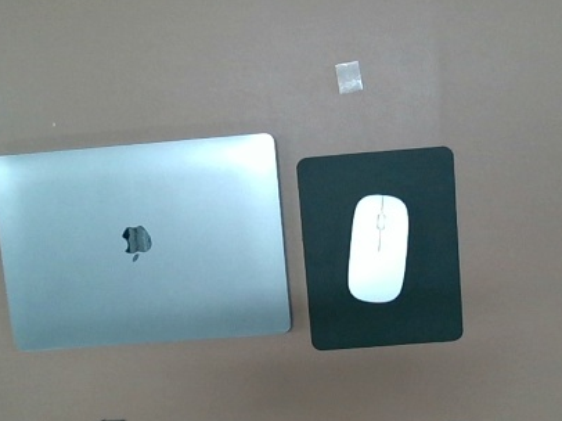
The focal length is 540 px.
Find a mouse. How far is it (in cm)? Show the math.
Location: (379, 226)
Edges: (373, 303), (383, 194)
Size in the image = √((383 - 373)² + (303 - 194)²) = 109 px
True size ≈ 11.4 cm
Distance = focal length × true size / size in the image = 540 × 11.4 / 109 = 56.5 cm
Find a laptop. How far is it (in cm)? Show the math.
Location: (133, 241)
Edges: (1, 256), (281, 232)
Size in the image = √((281 - 1)² + (256 - 232)²) = 281 px
True size ≈ 30.2 cm
Distance = focal length × true size / size in the image = 540 × 30.2 / 281 = 58.0 cm
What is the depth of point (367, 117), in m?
0.554
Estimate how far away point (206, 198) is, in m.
0.556
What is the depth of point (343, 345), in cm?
58.0
